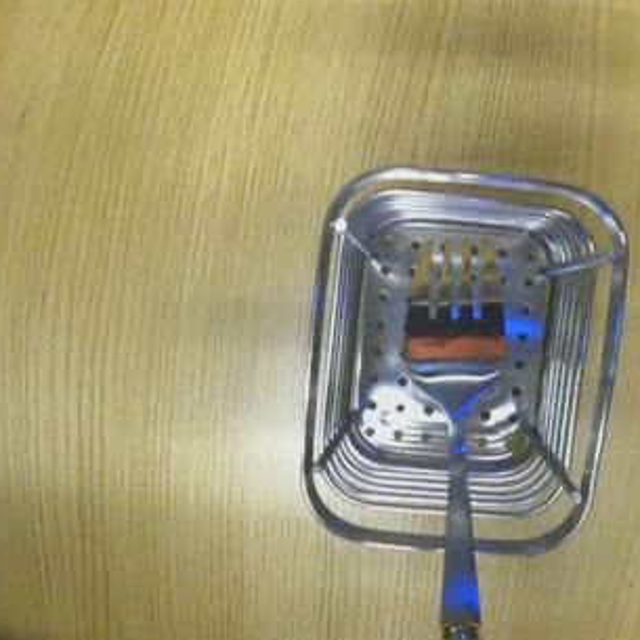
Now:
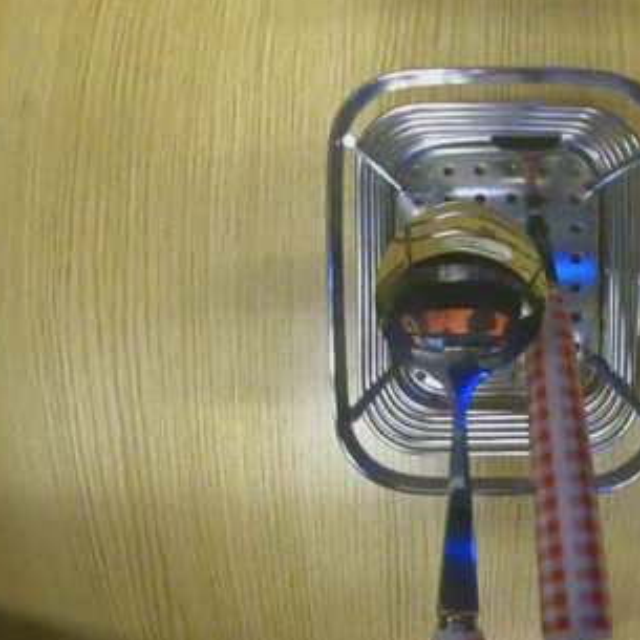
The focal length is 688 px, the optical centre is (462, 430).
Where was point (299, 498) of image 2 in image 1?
[242, 524]
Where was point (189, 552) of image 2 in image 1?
[129, 570]
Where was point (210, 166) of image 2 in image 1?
[195, 208]
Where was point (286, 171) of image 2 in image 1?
[266, 220]
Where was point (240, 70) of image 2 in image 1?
[235, 117]
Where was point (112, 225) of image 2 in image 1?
[93, 251]
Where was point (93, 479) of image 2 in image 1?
[44, 491]
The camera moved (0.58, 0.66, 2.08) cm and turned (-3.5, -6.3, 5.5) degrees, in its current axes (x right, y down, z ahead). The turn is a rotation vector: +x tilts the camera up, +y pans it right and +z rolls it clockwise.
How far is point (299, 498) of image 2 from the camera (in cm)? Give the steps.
Match in image 1: (242, 524)
Lens distortion: too large to triangulate
Depth by eye ~ 26.1 cm
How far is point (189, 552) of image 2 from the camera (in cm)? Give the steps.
Match in image 1: (129, 570)
Lens distortion: too large to triangulate
Depth by eye ~ 27.2 cm
